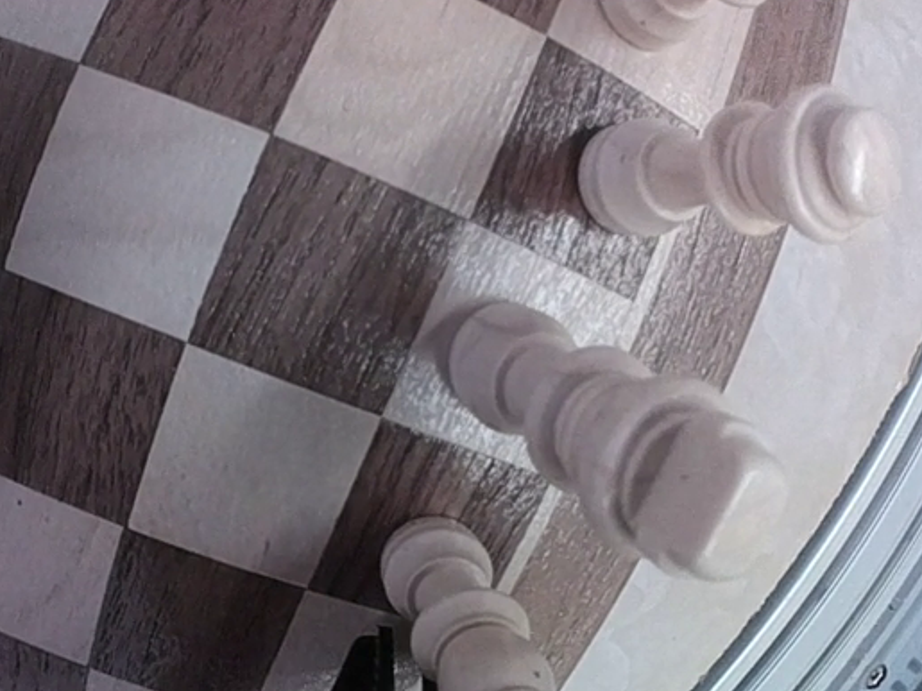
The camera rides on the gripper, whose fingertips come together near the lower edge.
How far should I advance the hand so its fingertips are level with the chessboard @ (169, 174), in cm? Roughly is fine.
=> Around 2cm forward.
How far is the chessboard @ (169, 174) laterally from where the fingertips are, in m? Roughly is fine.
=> About 0.03m left, I think.
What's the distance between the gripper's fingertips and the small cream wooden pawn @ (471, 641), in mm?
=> Estimated at 31mm.
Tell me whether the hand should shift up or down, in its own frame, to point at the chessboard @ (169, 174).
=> Go up.
